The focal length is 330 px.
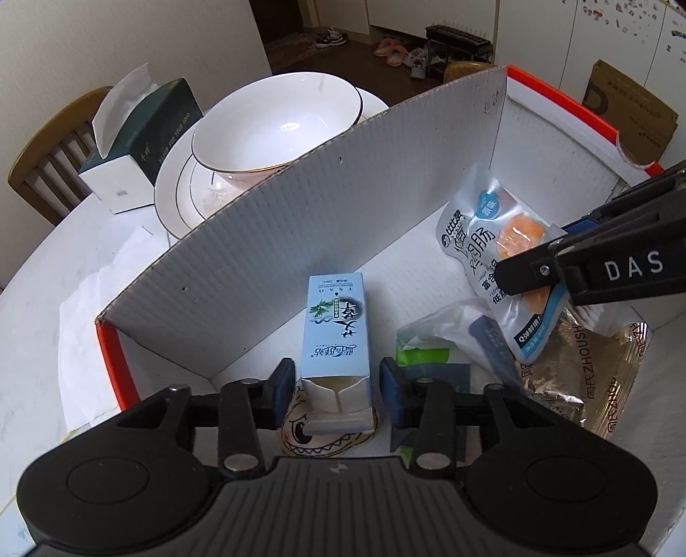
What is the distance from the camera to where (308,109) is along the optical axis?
216 mm

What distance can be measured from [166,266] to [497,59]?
6.344ft

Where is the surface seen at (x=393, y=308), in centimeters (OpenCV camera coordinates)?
(3.2, 1.9, 20.8)

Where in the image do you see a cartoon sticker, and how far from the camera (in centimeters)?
(315, 438), 13.5 centimeters

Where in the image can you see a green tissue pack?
(424,350)

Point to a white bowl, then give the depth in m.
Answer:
(279, 123), 0.220 m

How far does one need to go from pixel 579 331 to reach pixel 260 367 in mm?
191

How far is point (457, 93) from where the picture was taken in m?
0.159

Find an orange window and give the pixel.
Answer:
[522,234]

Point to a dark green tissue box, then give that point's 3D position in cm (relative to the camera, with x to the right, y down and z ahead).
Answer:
(144, 140), at (-18.9, -13.4, 25.3)

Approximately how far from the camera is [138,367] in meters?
0.117

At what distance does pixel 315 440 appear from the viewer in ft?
0.445

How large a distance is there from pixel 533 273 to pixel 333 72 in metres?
2.171

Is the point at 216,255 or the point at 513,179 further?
the point at 513,179

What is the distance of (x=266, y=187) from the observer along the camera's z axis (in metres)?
0.131

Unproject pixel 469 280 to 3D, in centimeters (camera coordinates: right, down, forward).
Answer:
(7.9, 0.1, 19.6)

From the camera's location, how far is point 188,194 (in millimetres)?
234

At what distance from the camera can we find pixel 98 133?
22.0 centimetres

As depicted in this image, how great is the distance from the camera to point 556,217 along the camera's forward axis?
0.213 metres

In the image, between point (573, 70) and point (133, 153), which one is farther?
point (573, 70)

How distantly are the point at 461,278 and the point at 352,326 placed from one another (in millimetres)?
98

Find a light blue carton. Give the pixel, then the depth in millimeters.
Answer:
(336,337), 149 millimeters
